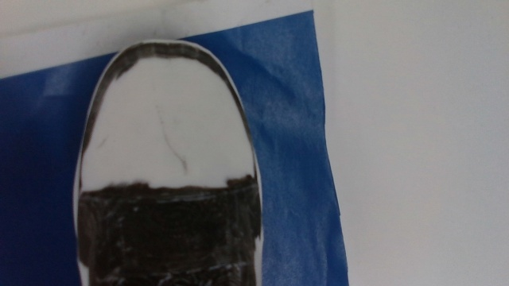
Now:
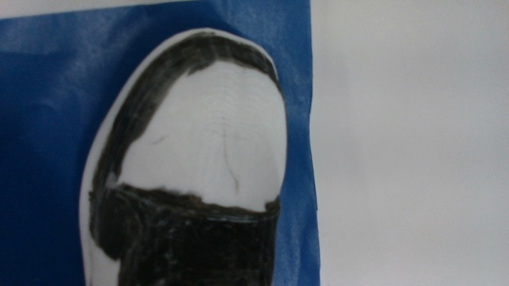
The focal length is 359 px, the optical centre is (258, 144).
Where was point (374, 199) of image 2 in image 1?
[423, 219]
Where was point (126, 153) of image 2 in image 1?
moved
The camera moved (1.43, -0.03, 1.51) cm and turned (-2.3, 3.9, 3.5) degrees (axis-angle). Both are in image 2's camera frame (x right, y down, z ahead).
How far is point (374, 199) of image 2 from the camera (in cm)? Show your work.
Same point in image 1: (423, 219)
Lens distortion: small
With the camera's turn undone = (423, 219) rotated by (2.3, -3.9, -3.5) degrees = (397, 193)
Disparity in x = 397 − 374 = 23 px
Pixels from centre = 397 − 258 = 139 px
Depth = (focal length × move right − pixels from centre × move ahead) ÷ disparity = (359 × 1.43 − 139 × 1.51) ÷ 23 = (513.37 − 209.89) ÷ 23 = 303.48 ÷ 23 = 13.2 cm
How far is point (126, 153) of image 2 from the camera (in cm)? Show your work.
Same point in image 1: it moved, so can't triangulate
Depth ≈ 9.5 cm
